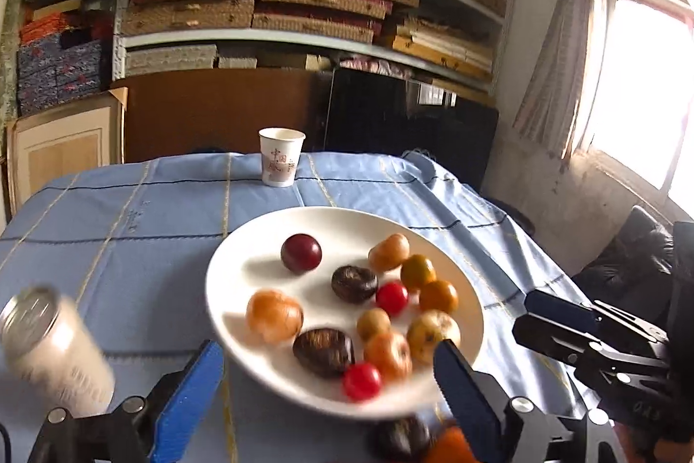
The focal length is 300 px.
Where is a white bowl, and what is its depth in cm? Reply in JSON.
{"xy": [246, 263], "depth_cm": 28.5}
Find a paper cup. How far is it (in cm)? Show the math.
Location: (281, 145)
Edges: (261, 157), (299, 157)
Size in the image = 299 - 261 = 38 px
Actual size ≈ 5.8 cm
Distance from the camera = focal length × actual size / size in the image = 300 × 5.8 / 38 = 45.8 cm
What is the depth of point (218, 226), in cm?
35.5
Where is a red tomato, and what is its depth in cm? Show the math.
Location: (362, 382)
Edges: (343, 387), (380, 375)
Size in the image = √((380 - 343)² + (387 - 375)²) = 39 px
Actual size ≈ 2.5 cm
Distance from the camera = focal length × actual size / size in the image = 300 × 2.5 / 39 = 19.2 cm
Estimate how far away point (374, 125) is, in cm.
119.2
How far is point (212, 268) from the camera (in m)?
0.238
